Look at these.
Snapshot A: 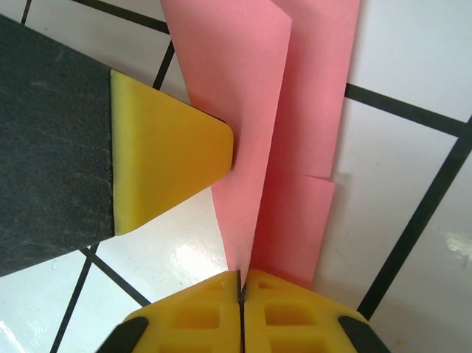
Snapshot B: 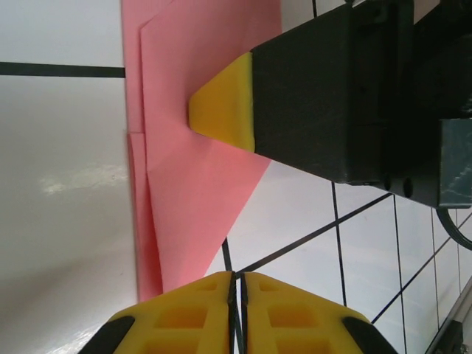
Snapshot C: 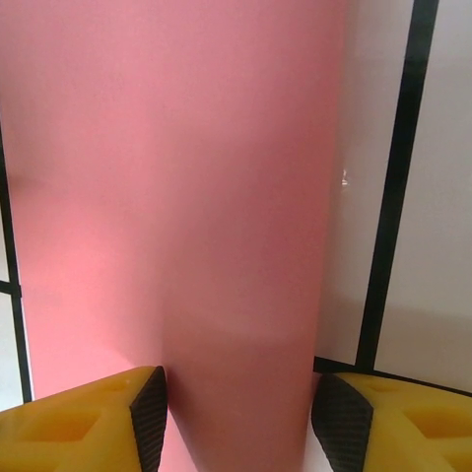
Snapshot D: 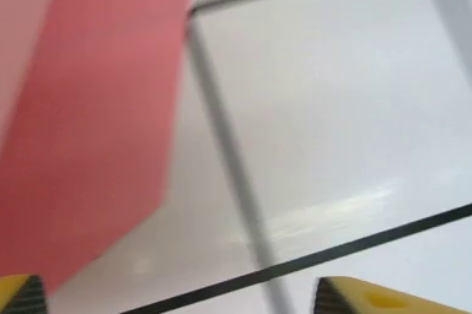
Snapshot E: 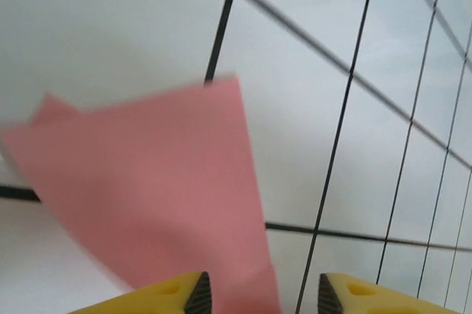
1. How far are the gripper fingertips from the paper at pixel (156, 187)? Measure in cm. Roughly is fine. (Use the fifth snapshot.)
6
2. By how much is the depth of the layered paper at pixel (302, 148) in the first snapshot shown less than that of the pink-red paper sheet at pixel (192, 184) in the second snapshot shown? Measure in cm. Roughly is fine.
5
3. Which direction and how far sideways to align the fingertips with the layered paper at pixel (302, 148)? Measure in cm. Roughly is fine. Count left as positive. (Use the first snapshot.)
-2
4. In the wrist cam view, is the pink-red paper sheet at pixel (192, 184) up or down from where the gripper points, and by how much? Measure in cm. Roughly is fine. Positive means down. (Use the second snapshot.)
-1
